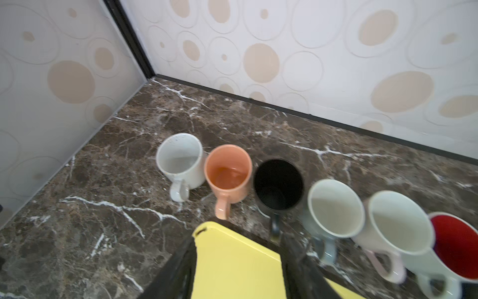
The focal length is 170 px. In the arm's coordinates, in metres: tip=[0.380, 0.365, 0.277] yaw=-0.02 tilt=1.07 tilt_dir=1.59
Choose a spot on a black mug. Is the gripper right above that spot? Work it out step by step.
Black mug: at (277, 185)
Where the gripper would land: (246, 262)
Gap right in the image ≈ 0.072 m
Gap up in the image ≈ 0.132 m
Image right, in the arm's axes = (cos(yaw), sin(yaw)) = (cos(-0.02), sin(-0.02)) = (1.000, -0.020)
Image up, in the arm's axes = (-sin(yaw), cos(yaw)) = (0.020, 1.000)
Move = gap right * image right + gap up * image up = 0.072 * (1.000, -0.020) + 0.132 * (0.020, 1.000) = (0.075, 0.131) m
Goal = tip + move = (0.380, 0.365) + (0.075, 0.131) = (0.455, 0.496) m
Distance to move = sqrt(0.075^2 + 0.131^2) = 0.151 m
Lined up (within 0.02 m)? 0.151 >= 0.02, so no
